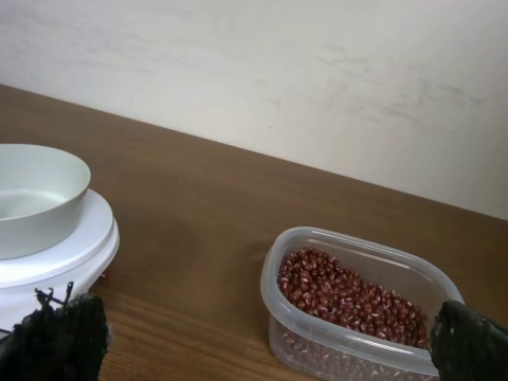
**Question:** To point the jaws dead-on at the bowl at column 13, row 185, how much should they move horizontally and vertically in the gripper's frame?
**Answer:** You'd move 24.4 cm left and 5.7 cm down.

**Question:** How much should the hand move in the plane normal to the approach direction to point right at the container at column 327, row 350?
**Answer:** Move 3.7 cm right and 13.3 cm down.

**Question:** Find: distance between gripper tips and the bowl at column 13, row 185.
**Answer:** About 33.1 cm straight-line.

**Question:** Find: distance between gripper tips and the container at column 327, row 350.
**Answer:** About 17.1 cm straight-line.

